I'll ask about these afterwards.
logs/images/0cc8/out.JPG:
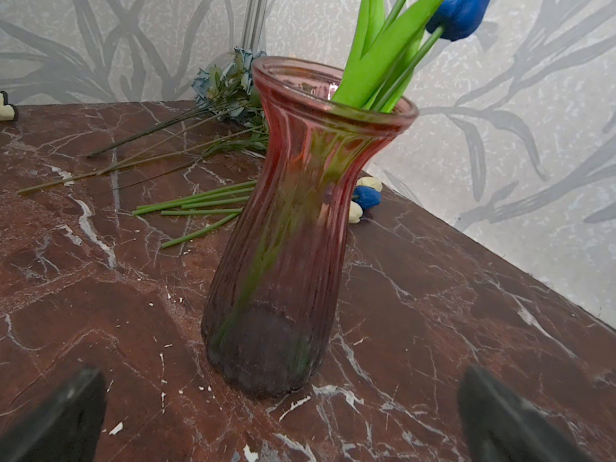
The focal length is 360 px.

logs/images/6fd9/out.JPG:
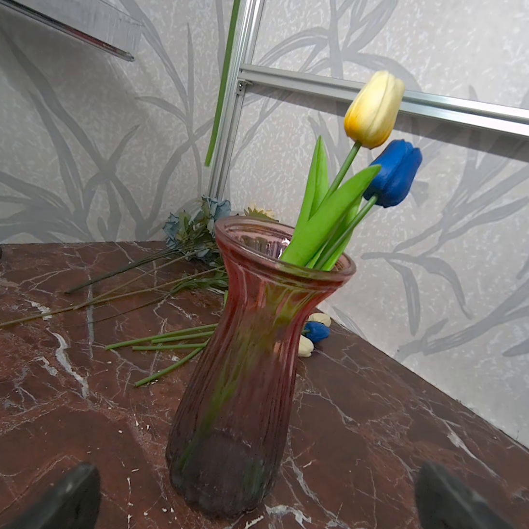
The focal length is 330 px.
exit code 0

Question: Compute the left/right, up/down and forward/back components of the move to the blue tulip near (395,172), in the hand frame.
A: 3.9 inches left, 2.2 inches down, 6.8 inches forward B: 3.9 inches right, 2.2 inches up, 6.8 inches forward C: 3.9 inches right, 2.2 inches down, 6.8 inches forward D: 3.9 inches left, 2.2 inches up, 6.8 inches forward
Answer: B

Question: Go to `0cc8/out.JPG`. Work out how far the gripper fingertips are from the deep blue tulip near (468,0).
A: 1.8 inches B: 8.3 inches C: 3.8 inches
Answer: B

